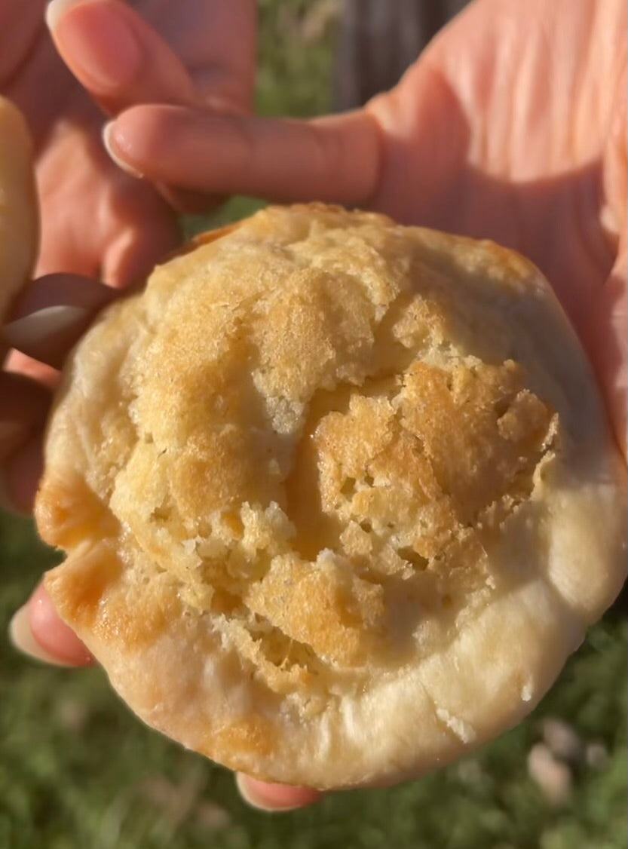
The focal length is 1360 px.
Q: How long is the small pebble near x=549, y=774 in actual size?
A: Around 0.038 m long.
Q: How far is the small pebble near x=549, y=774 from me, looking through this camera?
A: Estimated at 0.796 m.
